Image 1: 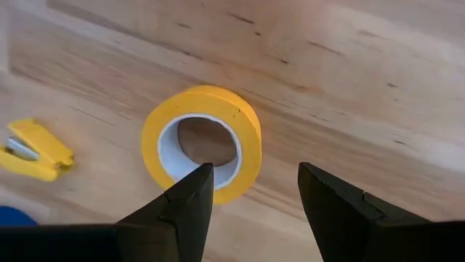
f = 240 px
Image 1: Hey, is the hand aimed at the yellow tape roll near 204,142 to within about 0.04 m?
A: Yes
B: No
A
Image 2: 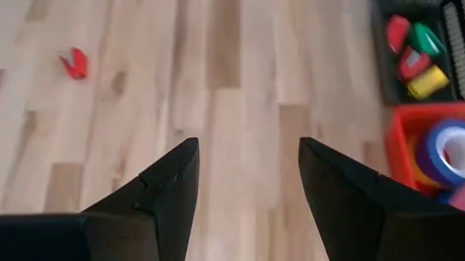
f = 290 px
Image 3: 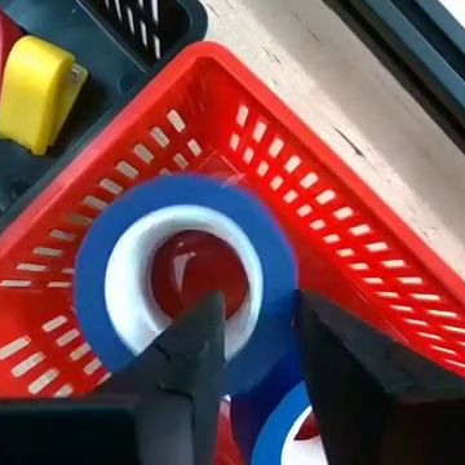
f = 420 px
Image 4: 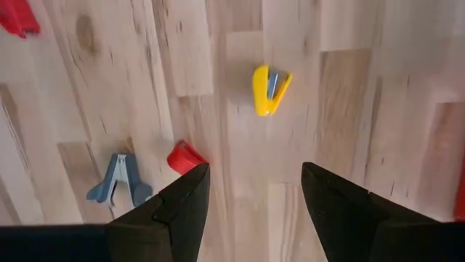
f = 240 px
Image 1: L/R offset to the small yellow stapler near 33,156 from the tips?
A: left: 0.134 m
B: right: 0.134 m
A
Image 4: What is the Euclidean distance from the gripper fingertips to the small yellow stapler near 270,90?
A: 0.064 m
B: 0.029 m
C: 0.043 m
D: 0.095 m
D
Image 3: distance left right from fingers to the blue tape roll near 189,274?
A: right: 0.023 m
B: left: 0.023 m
B
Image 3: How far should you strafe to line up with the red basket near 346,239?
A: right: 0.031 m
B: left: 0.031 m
A
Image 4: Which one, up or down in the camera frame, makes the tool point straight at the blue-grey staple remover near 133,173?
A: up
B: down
B
